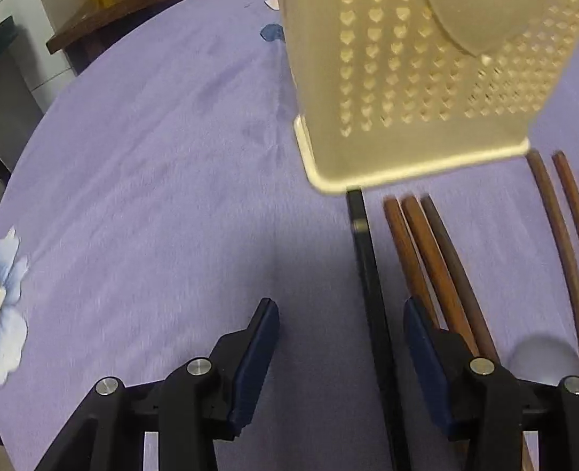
Estimate the distance between the camera and point 89,377. Report lengths in cm.
12.5 cm
Is point 131,89 nearer to the camera than point 272,193, or the other way round?
point 272,193
What's the range from the camera to point 541,306? Report lengths in cm.
10.9 cm
Estimate how far from the lens point 411,124 is. Report lengths in cm.
12.4 cm
Give the 3D distance separating point 337,301 and point 89,377. Report lengths in cm.
12.4 cm
Guess how far point 337,301 is from the lens. Report lengths in cm.
12.8 cm
